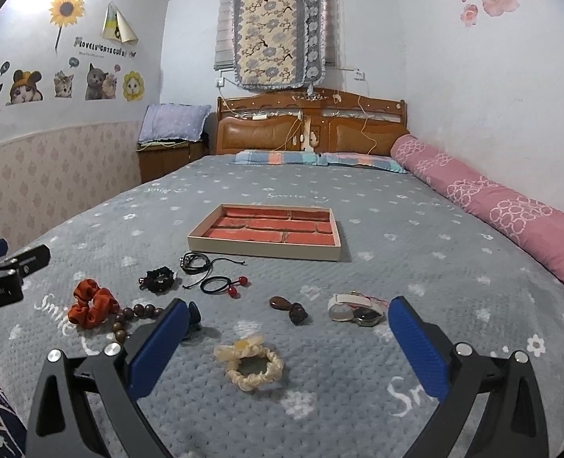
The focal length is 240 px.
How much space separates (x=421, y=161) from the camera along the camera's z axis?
4.591ft

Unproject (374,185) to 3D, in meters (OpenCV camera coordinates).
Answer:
(0.476, -0.227, 1.174)

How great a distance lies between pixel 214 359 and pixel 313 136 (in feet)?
6.61

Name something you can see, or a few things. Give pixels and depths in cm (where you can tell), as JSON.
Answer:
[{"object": "orange scrunchie", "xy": [92, 301], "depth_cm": 27.2}, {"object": "brown pendant", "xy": [287, 308], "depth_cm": 35.5}, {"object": "long pink bolster", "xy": [502, 213]}, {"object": "wooden headboard", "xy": [310, 123], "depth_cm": 197.8}, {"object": "cream scrunchie", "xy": [252, 363], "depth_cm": 25.6}]

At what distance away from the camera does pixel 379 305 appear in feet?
1.17

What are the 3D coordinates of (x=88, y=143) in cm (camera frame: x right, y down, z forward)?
(-145.7, -63.3, 129.7)

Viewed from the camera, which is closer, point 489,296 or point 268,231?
point 489,296

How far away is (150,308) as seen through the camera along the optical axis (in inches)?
12.50

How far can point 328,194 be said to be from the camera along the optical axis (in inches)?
38.60

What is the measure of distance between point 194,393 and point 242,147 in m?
2.06

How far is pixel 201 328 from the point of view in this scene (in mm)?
309

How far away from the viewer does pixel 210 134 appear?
213.8cm

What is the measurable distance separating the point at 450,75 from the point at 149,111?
258.5cm

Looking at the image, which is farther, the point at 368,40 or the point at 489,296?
the point at 368,40

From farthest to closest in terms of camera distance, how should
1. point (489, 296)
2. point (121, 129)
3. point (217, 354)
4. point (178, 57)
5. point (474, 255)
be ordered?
point (178, 57) > point (121, 129) > point (474, 255) > point (489, 296) > point (217, 354)

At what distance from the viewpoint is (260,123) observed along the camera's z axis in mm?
2017

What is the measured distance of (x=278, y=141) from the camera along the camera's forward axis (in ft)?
6.56

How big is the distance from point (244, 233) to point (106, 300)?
37.0cm
